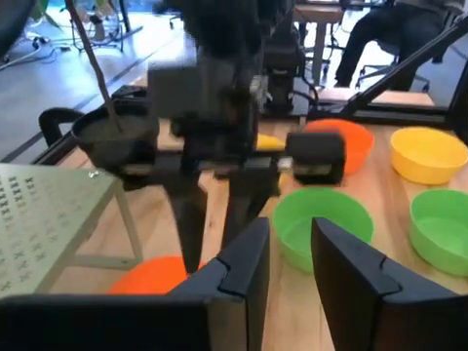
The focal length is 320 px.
Centering the tool tip on the green bowl at (463, 232) calls for a sideways translation of 25.4 centimeters to the right.
Projected onto the approach axis, the distance from the fingertips to the green bowl at (463, 232) comes to 27.0 centimeters.
